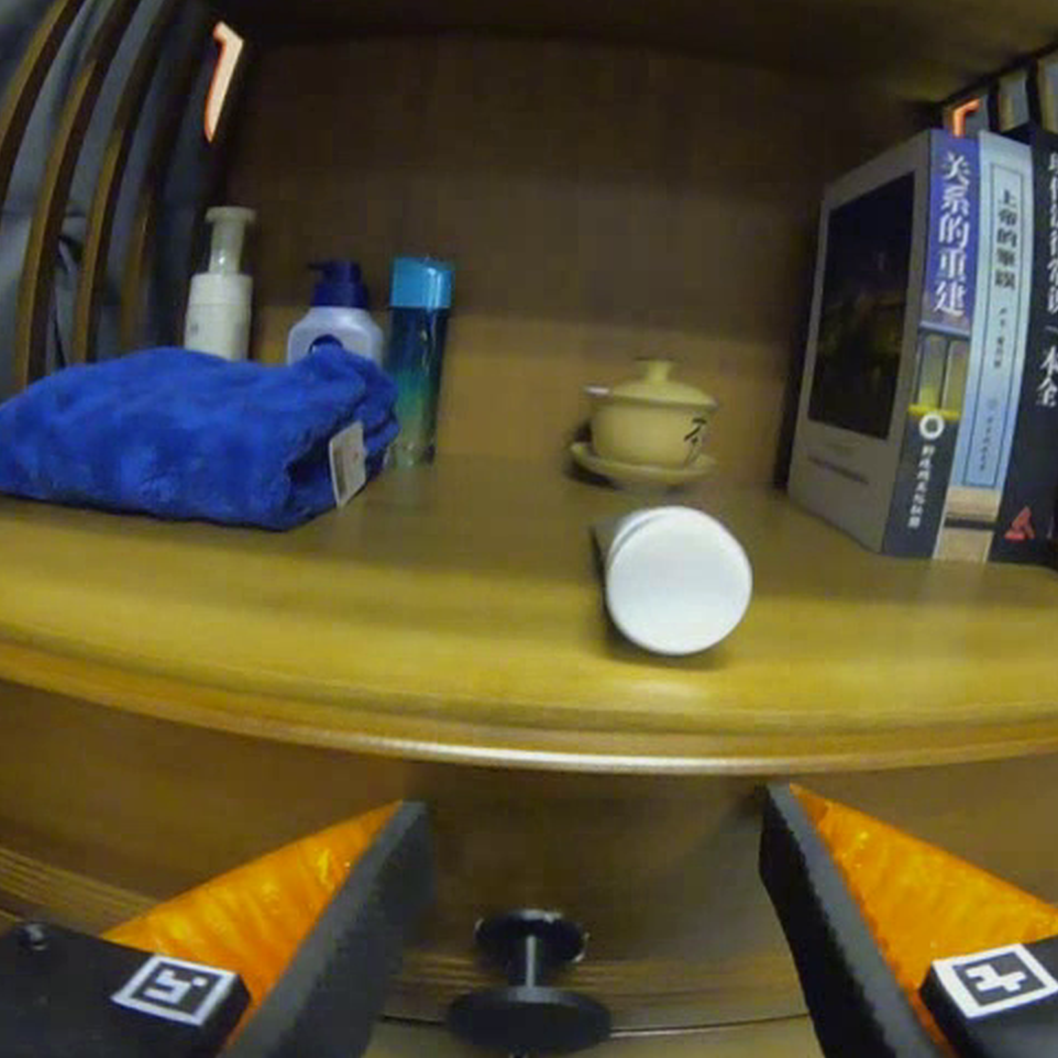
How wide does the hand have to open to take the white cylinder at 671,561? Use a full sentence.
Edge to edge, the white cylinder at 671,561 spans 3.8cm.
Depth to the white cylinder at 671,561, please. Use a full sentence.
The white cylinder at 671,561 has a depth from the camera of 18.5cm.
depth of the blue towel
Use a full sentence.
The scene depth at the blue towel is 25.8cm.
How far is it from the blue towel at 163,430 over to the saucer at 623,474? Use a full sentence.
Going straight from the blue towel at 163,430 to the saucer at 623,474 covers 28.0cm.
